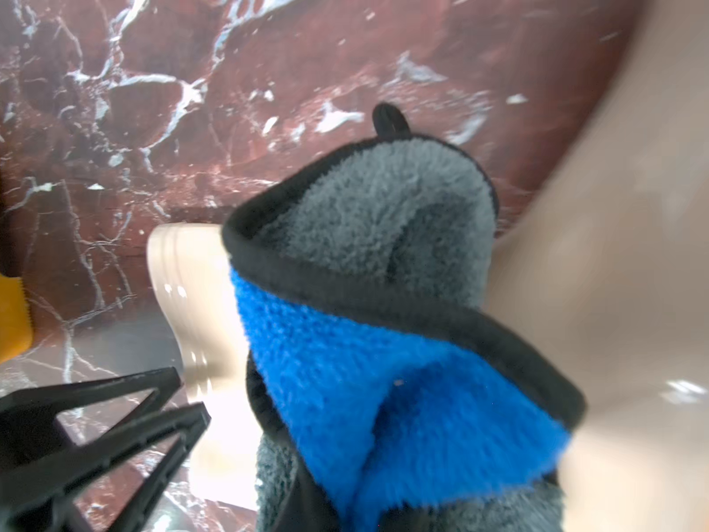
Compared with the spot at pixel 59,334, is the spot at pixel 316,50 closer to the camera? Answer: Yes.
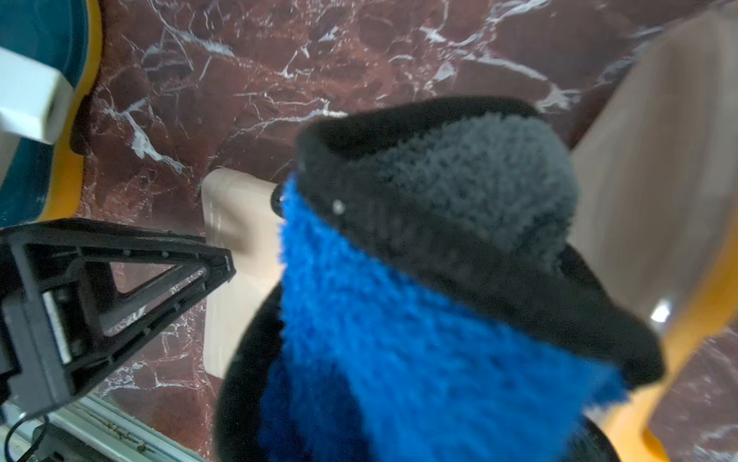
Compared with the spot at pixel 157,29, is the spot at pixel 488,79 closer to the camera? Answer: Yes.
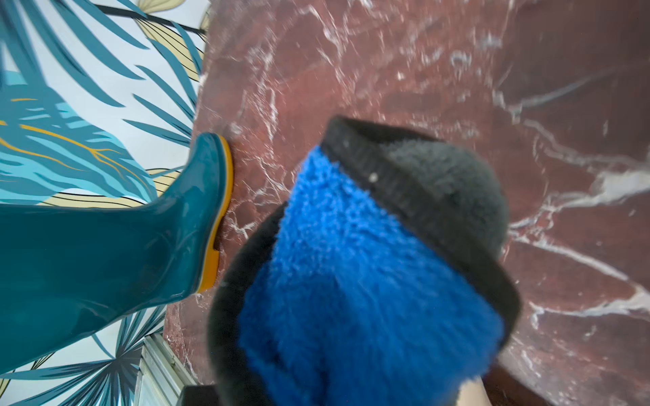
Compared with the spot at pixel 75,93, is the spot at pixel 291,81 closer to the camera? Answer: Yes.
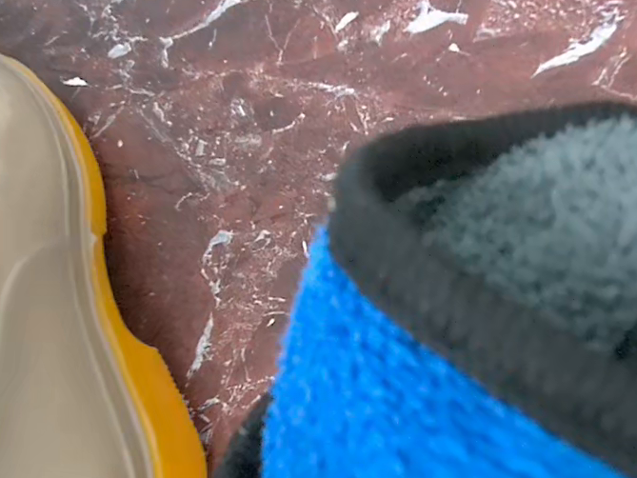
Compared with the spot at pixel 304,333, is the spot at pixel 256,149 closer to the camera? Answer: No.
